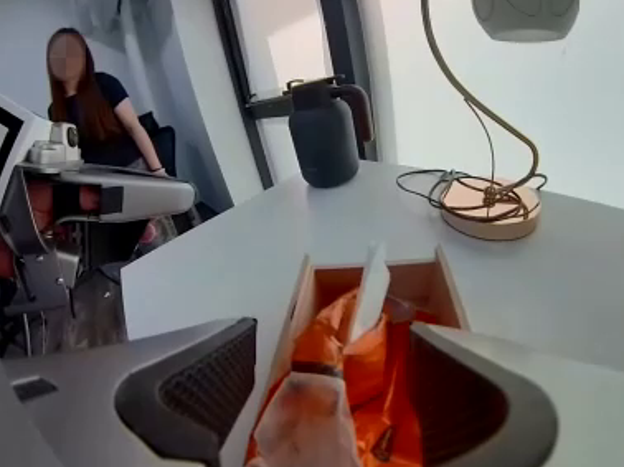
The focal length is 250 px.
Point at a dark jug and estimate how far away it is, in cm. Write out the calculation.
Location: (332, 126)
Edge pixels: (324, 80), (338, 183)
Size in the image = √((338 − 324)² + (183 − 80)²) = 104 px
Real size ≈ 21.0 cm
Depth = focal length × real size ÷ size in the image = 250 × 21.0 ÷ 104 = 50.5 cm
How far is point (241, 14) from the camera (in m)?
1.204
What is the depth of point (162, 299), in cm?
31.2
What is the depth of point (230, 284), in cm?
32.3
